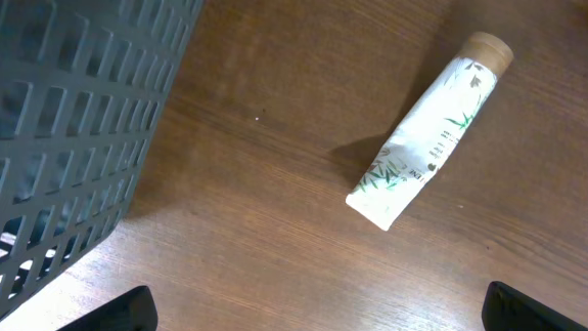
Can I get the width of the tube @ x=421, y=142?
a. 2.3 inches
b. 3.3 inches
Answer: a
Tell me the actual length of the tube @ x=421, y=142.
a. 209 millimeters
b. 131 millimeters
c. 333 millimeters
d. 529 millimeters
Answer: a
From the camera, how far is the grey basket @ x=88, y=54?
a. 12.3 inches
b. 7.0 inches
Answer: b
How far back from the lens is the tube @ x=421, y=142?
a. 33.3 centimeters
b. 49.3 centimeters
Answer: a
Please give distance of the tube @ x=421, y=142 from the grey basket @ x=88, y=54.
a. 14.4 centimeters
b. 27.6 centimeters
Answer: b
